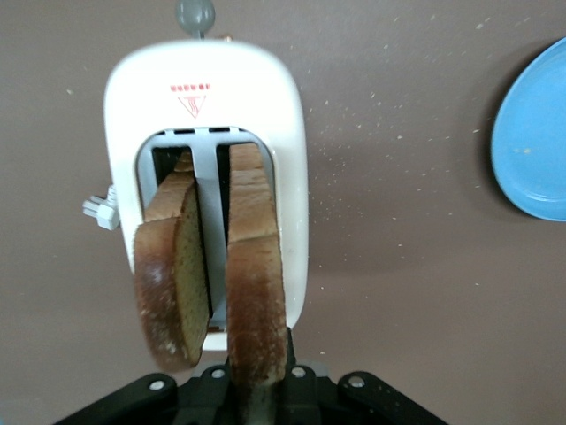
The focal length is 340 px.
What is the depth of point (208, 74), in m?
0.199
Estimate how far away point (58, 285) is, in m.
0.423
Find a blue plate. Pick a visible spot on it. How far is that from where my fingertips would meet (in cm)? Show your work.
Where the fingertips would meet: pixel (264, 346), depth ≈ 16.4 cm
Blue plate: pixel (529, 130), depth ≈ 36.1 cm
Ahead = object depth − fingertip depth = 36.1 − 16.4 = 19.7 cm
Right of the fingertips ≈ 26.9 cm
Down from the fingertips ≈ -15.3 cm
Total distance = √(ahead² + right² + down²) = √(19.7² + 26.9² + (-15.3)²) = 36.7 cm
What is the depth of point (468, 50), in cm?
34.2
